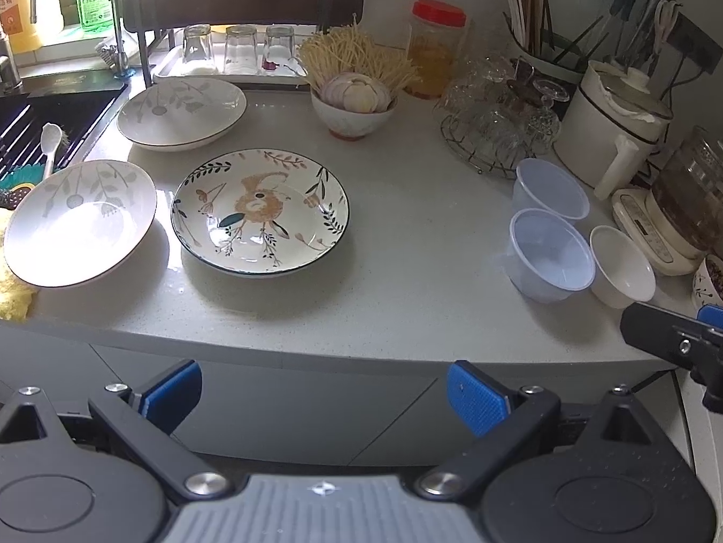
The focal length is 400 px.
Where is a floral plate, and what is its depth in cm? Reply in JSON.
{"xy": [261, 211], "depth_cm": 42.5}
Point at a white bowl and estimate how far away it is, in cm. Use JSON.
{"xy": [622, 266], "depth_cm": 44.3}
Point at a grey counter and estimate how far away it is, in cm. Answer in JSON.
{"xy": [380, 257], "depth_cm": 41.8}
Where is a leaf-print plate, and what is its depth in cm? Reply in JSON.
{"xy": [81, 222], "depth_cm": 39.1}
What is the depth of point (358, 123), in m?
0.480
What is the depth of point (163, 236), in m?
0.400
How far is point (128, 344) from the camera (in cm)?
34.2
